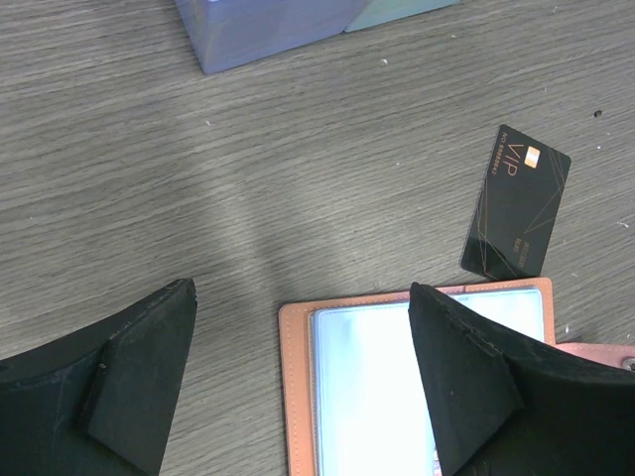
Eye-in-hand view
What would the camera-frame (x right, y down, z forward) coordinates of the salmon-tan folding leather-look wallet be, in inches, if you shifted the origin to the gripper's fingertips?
(-0.1, 0.7, 2.2)
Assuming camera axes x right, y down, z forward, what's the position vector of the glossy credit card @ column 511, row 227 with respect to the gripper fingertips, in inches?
(4.7, -1.0, 3.7)
